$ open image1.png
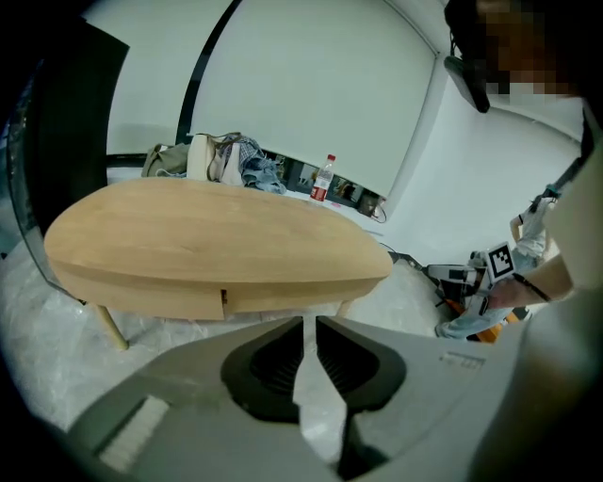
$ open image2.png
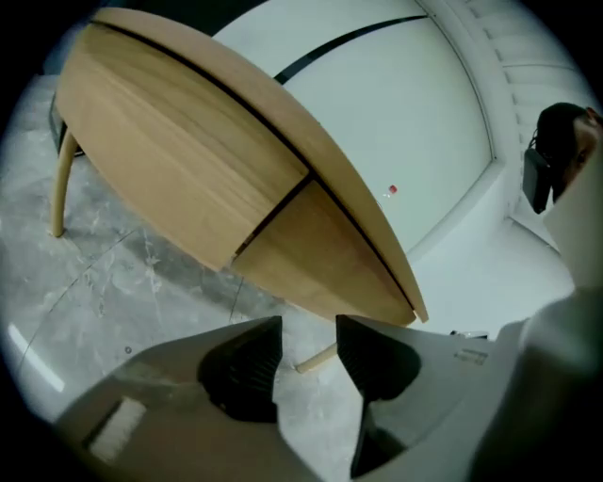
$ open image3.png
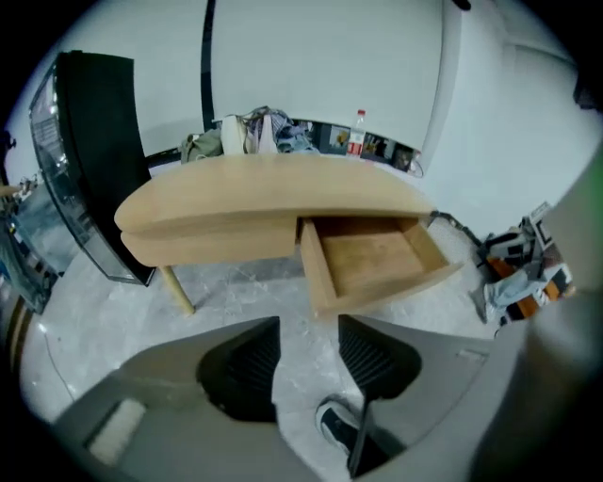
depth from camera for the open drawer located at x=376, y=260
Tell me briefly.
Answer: About 12.4 inches.
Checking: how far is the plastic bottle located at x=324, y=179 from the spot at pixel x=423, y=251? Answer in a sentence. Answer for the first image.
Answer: It's about 75.3 inches.
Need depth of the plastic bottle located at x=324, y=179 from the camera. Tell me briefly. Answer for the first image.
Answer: Roughly 20.8 inches from the viewpoint.
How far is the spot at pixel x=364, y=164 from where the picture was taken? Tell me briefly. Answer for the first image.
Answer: Roughly 40.0 inches from the viewpoint.
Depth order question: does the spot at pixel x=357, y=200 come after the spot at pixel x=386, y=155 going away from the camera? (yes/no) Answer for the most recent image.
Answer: no
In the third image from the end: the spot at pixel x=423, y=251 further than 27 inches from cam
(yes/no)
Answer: yes
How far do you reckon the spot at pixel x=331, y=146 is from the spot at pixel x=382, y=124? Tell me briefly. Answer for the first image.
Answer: Straight line: 19.0 inches.
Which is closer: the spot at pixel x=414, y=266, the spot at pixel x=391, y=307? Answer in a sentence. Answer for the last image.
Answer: The nearer one is the spot at pixel x=414, y=266.
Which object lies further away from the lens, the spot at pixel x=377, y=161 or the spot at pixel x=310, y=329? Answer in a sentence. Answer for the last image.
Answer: The more distant is the spot at pixel x=377, y=161.
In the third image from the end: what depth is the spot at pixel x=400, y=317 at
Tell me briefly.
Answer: 31.8 inches, roughly.
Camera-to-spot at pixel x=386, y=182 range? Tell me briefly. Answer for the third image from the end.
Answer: Somewhere near 44.5 inches.
